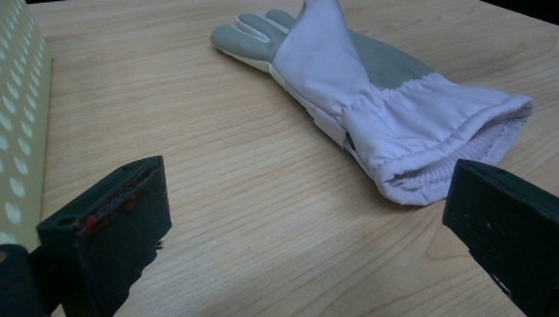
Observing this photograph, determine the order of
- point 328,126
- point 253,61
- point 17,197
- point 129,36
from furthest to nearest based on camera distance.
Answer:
1. point 129,36
2. point 253,61
3. point 328,126
4. point 17,197

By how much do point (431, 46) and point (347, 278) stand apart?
0.27m

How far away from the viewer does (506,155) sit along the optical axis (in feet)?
0.59

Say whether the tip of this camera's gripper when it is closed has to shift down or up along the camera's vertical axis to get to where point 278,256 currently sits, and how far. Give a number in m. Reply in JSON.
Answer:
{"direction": "down", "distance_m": 0.037}

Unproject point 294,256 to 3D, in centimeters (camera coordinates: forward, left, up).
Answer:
(13.0, -0.7, -4.4)

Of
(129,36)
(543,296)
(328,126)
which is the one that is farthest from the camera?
(129,36)

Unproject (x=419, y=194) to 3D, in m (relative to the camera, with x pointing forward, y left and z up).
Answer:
(0.147, -0.072, -0.018)

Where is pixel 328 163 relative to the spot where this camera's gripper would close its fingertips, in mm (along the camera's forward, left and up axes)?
(58, -20, 5)

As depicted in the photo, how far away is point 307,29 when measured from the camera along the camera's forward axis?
0.680 ft

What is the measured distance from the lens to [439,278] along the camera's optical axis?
0.12m

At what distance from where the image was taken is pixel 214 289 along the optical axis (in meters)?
0.12

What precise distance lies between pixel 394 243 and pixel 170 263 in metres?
0.10

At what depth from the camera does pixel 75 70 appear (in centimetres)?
24.4

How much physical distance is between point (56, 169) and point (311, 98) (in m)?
0.16

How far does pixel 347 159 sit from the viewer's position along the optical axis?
0.17m

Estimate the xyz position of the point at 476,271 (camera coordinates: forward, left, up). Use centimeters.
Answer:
(12.6, -8.7, -5.0)

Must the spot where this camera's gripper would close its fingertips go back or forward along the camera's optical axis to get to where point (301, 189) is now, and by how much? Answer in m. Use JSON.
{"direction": "forward", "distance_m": 0.044}

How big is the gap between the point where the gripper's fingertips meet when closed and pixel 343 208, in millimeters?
47

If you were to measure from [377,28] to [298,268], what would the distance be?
0.971 feet

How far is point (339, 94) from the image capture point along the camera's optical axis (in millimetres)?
171

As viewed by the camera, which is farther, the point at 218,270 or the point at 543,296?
the point at 218,270

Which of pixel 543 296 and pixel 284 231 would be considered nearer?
pixel 543 296

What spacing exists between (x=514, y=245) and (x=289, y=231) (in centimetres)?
8.9

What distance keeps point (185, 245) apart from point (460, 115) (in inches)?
6.21

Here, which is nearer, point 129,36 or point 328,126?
point 328,126

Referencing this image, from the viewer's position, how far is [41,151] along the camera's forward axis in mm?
164

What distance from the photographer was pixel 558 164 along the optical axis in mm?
174
